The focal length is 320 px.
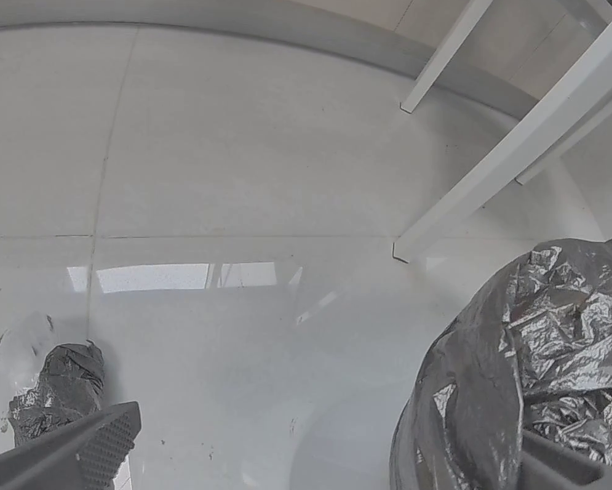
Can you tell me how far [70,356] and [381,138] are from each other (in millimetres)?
538

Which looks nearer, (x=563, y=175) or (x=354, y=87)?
(x=354, y=87)

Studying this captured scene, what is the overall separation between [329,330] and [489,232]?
0.380 m

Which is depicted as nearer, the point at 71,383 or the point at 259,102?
the point at 71,383

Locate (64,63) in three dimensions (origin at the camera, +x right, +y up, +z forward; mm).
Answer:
(-377, 293, 382)

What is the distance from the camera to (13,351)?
0.157 meters

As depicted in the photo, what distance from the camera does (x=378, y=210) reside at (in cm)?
45.2

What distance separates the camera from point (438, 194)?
52.6 cm

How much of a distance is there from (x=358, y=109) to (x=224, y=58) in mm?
260

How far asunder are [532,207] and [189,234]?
73.3 cm

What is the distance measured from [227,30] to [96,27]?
25.2 centimetres

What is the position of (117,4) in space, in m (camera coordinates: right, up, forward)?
(-0.333, 0.440, 0.435)

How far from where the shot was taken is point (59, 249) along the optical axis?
269 millimetres

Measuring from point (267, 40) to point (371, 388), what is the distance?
0.648 metres

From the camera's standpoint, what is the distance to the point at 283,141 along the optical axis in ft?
1.482

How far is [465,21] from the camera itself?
1.462 feet

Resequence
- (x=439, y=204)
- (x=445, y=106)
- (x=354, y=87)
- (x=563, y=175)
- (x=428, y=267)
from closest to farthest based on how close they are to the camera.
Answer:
(x=439, y=204) → (x=428, y=267) → (x=354, y=87) → (x=445, y=106) → (x=563, y=175)

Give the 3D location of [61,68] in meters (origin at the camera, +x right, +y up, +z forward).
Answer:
(-0.377, 0.281, 0.376)

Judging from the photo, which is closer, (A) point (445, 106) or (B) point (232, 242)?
(B) point (232, 242)

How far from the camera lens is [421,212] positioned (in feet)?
1.587

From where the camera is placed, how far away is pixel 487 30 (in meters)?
0.562

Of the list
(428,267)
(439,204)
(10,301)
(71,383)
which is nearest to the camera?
(71,383)

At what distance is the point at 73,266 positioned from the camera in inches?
10.57
